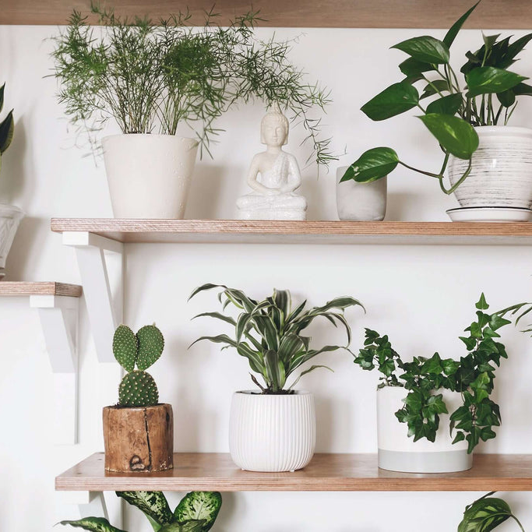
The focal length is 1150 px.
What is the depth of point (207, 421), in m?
1.78
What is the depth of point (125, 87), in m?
1.62
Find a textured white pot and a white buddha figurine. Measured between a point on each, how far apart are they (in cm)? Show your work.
Textured white pot: pixel (501, 169), depth ≈ 160.9 cm
White buddha figurine: pixel (273, 176), depth ≈ 165.4 cm
Gap in the image plane ≈ 32.3 cm
Depth gap = 165.4 - 160.9 = 4.5 cm
Distance = √(gap in the image plane² + depth gap²) = √(32.3² + 4.5²) = 32.6 cm
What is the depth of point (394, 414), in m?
1.61
